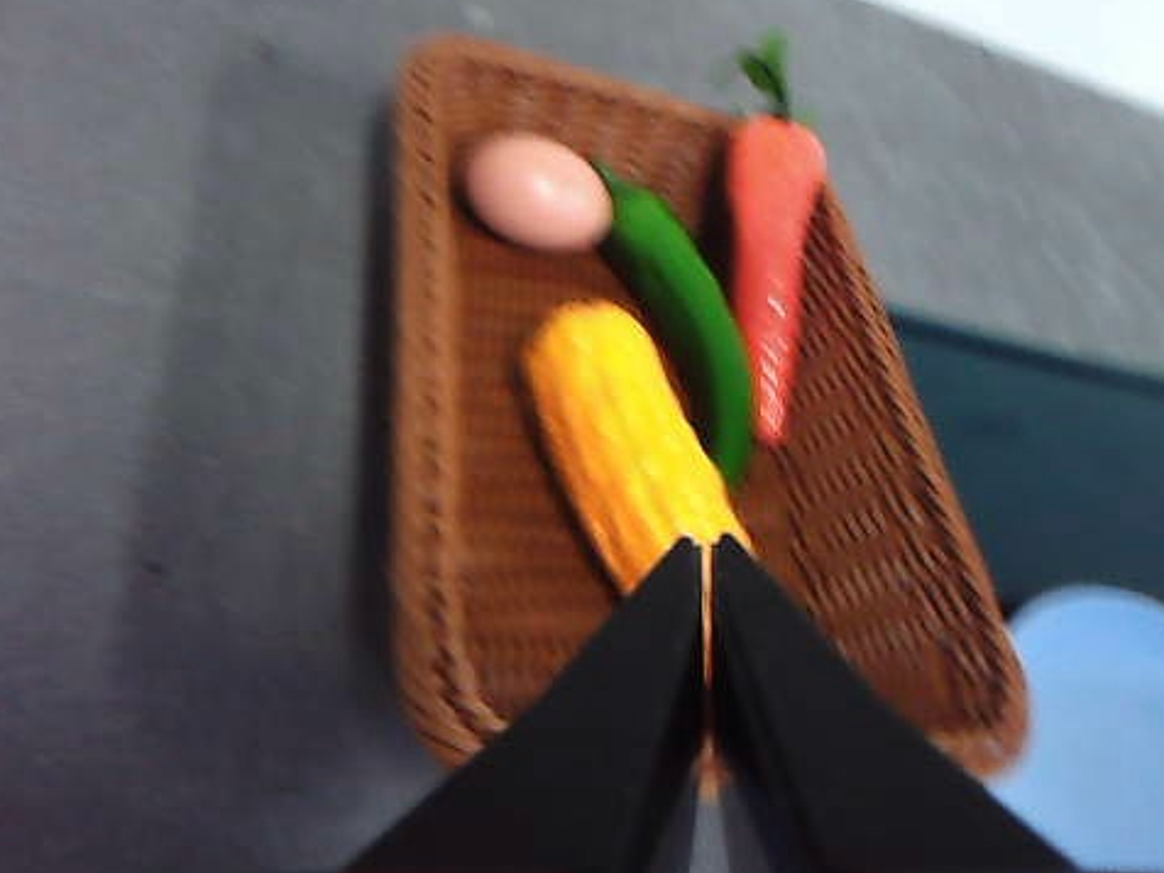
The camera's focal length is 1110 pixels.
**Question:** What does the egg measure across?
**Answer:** 5.5 cm.

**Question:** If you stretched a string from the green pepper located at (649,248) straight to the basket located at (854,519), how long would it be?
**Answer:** 13.5 cm.

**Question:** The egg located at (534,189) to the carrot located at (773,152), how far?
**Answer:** 10.5 cm.

